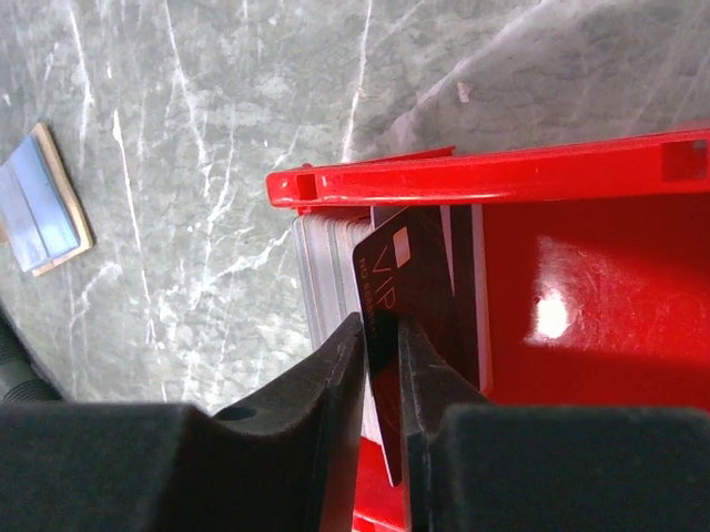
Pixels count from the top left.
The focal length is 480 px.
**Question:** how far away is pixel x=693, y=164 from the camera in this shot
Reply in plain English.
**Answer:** It's roughly 76mm from the lens.

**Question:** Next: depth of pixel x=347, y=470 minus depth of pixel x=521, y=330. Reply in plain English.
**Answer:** Close to -84mm.

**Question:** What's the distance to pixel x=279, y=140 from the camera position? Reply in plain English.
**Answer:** It's roughly 247mm from the lens.

